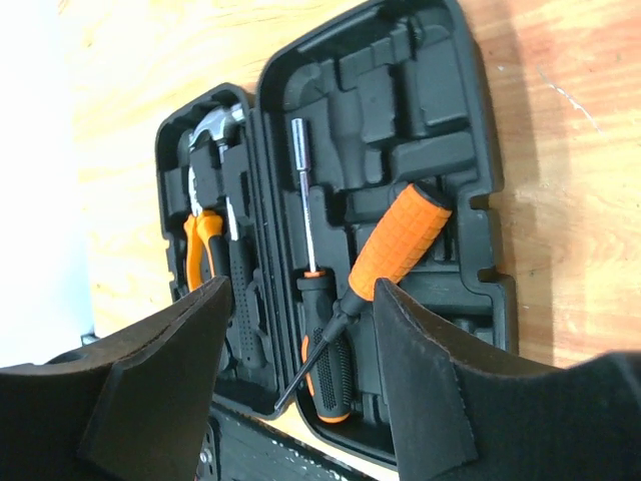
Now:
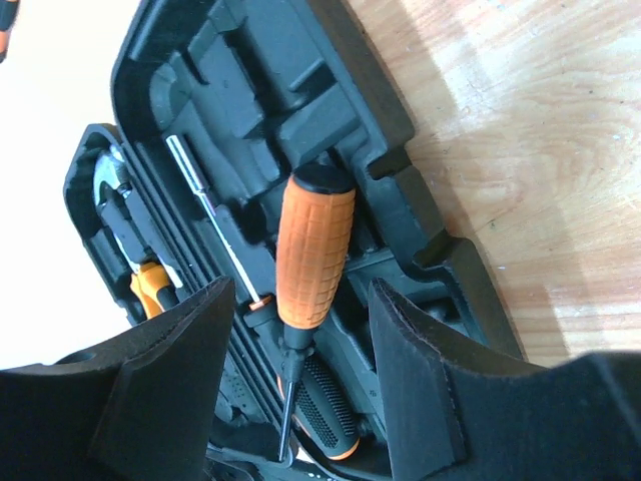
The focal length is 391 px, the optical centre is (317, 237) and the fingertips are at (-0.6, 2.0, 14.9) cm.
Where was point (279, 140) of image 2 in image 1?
[391, 155]
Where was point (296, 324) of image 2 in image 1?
[362, 293]
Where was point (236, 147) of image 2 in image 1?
[349, 147]
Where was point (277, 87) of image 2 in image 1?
[412, 118]
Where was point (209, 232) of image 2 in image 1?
[294, 204]
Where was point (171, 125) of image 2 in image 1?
[297, 110]
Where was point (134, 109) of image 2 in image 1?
[273, 86]
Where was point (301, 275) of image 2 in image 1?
[388, 256]
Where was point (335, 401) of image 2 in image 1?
[345, 373]
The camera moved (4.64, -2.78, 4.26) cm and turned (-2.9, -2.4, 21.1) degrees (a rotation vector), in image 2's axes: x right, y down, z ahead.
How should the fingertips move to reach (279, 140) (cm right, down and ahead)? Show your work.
Match in image 1: (391, 155)
Lens distortion: small
Corrected for the turn = (391, 155) rotated by (2.9, 2.4, -21.1) degrees = (370, 109)
Shift in x = 370 - 279 = 91 px
Pixels from centre = 370 - 317 = 53 px
Depth = (focal length * move right - pixels from centre * move ahead) / shift = (391 * 4.64 - 53 * 4.26) / 91 = (1814.24 - 225.78) / 91 = 1588.46 / 91 = 17.5 cm
Right of the camera = (x - centre x) * depth / focal length = (279 - 317) * 17.5 / 391 = -1.7 cm
Down from the camera = (y - centre y) * depth / focal length = (140 - 237) * 17.5 / 391 = -4.3 cm
From the fingertips = (right, down, depth) - fingertips = (-1.7, -4.3, 17.5) - (-0.6, 2.0, 14.9) = (-1.1, -6.3, 2.6) cm
If I closed now, would that point be between the fingertips? no
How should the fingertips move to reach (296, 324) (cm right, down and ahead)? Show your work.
Match in image 1: (362, 293)
Lens distortion: small
Corrected for the turn = (362, 293) rotated by (2.9, 2.4, -21.1) degrees = (392, 251)
Shift in x = 392 - 296 = 96 px
Pixels from centre = 392 - 317 = 75 px
Depth = (focal length * move right - pixels from centre * move ahead) / shift = (391 * 4.64 - 75 * 4.26) / 96 = (1814.24 - 319.5) / 96 = 1494.74 / 96 = 15.6 cm
Right of the camera = (x - centre x) * depth / focal length = (296 - 317) * 15.6 / 391 = -0.8 cm
Down from the camera = (y - centre y) * depth / focal length = (324 - 237) * 15.6 / 391 = 3.5 cm
From the fingertips = (right, down, depth) - fingertips = (-0.8, 3.5, 15.6) - (-0.6, 2.0, 14.9) = (-0.2, 1.5, 0.7) cm
If I closed now, would that point be between the fingertips? maybe
